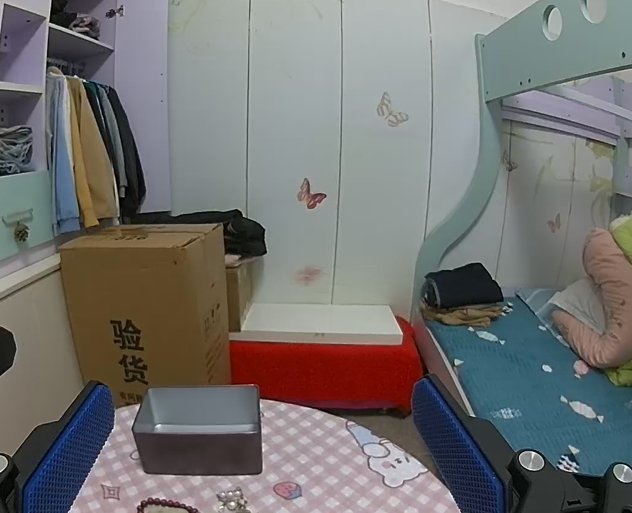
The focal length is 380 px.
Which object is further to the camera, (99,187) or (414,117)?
(414,117)

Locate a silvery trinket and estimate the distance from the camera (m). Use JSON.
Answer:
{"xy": [233, 499], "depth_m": 0.340}

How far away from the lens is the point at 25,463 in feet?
0.18

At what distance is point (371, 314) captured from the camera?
5.476 ft

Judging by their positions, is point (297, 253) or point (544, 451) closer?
point (544, 451)

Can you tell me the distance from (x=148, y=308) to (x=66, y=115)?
0.73 m

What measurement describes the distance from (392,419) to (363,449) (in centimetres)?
121.6

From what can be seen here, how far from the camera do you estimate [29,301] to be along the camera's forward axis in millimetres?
835

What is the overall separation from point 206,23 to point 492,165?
4.736ft

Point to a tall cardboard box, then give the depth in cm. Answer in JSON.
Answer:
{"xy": [150, 308], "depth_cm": 98.2}

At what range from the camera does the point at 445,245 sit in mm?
1671

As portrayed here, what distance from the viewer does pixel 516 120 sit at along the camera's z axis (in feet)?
4.98

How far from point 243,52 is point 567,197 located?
5.585ft

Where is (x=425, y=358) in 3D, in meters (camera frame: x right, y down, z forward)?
(0.466, 0.414, 1.501)

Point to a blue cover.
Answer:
(602, 412)

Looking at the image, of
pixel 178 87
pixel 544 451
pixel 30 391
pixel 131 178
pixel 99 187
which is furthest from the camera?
pixel 178 87

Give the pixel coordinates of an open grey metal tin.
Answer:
(200, 430)

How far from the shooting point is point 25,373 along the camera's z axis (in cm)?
79.7

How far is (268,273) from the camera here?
1.74m

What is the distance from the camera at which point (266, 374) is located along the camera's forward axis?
1.44 metres

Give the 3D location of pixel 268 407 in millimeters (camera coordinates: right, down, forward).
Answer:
(-65, 218, 516)
